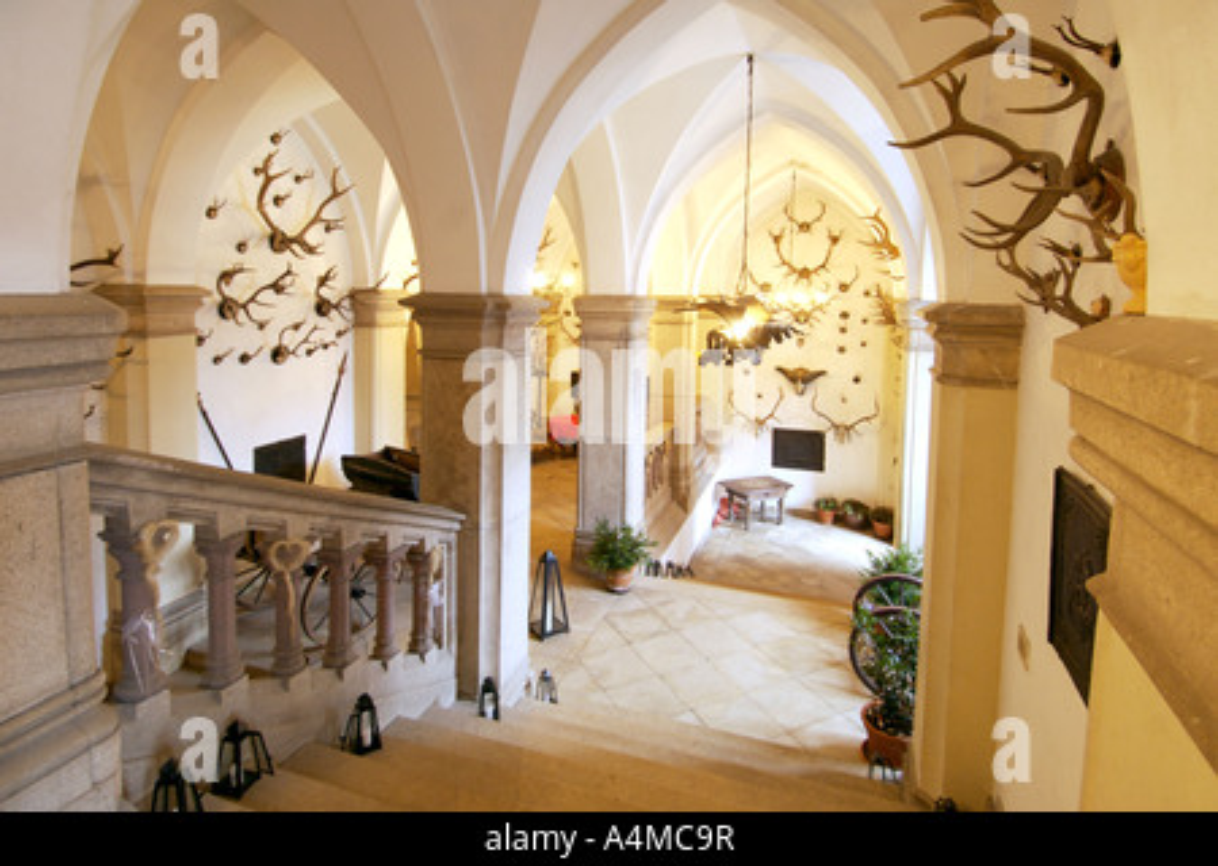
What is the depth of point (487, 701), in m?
5.523
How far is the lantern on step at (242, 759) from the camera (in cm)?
341.8
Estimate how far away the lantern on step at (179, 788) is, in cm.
295.8
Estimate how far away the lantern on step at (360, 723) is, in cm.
421.1
